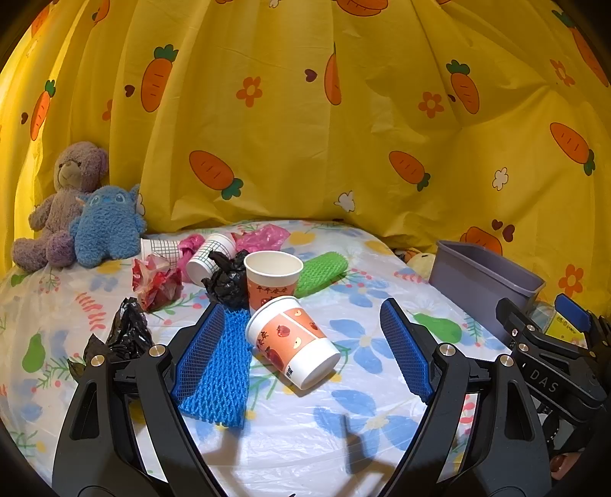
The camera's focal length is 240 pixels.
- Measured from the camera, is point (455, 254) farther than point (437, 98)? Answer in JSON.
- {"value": false}
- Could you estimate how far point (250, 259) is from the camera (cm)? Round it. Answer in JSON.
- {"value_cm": 29}
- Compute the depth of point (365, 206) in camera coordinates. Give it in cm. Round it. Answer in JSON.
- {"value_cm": 62}
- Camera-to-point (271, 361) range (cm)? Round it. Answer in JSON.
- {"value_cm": 20}
